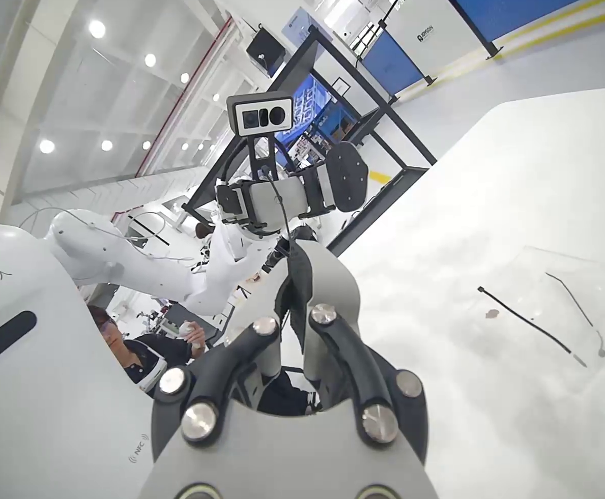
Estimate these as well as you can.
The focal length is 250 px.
(1) please estimate depth for the surface at (336, 17)
A) 11ft B) 24ft
Solution: A) 11ft
(2) how far apart the surface at (89, 474) and the surface at (151, 67)
A) 24ft B) 9ft C) 14ft
Solution: C) 14ft
(3) What is the distance between the surface at (501, 467) and the surface at (280, 14), measured point to point?
A) 12ft B) 35ft C) 21ft D) 59ft
Solution: A) 12ft
(4) How far does the camera sit from the surface at (89, 474)? No need to be exact.
Solution: 1ft
(5) Please verify whether the lens is less than 0.3ft from the surface at (501, 467).
A) No B) Yes
Solution: A) No
(6) Please tell me the depth of the surface at (151, 67) as seen from the camera.
A) 10ft B) 21ft
Solution: A) 10ft
